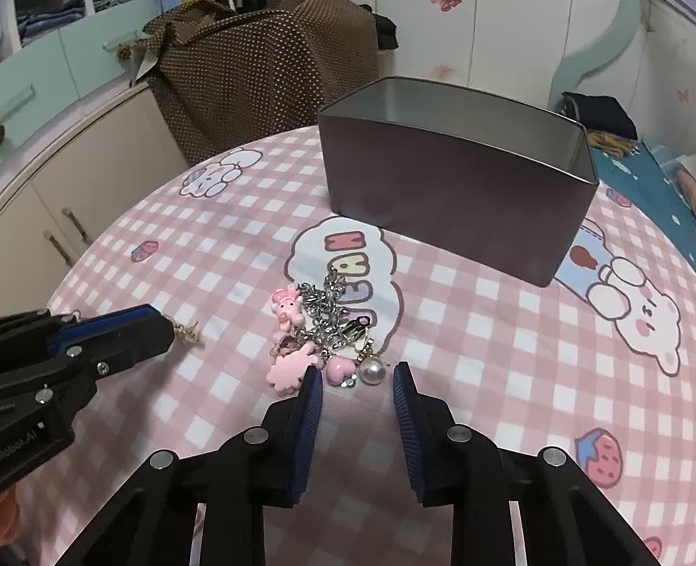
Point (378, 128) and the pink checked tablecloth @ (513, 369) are 5 in apart.
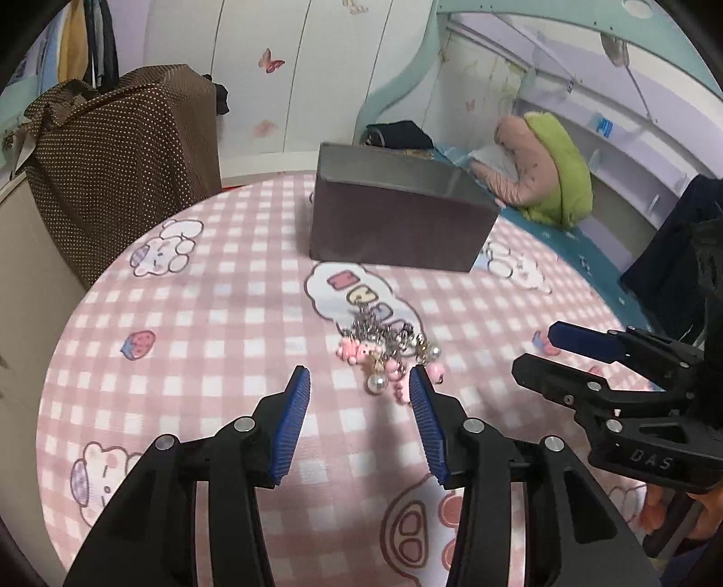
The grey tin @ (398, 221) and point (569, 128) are 76 in apart.
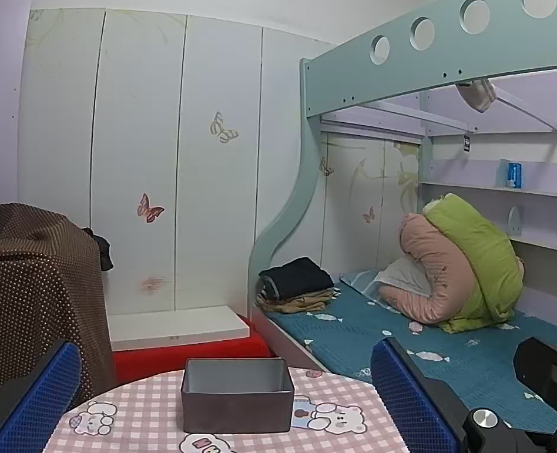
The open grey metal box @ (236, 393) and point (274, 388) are 5 in apart.
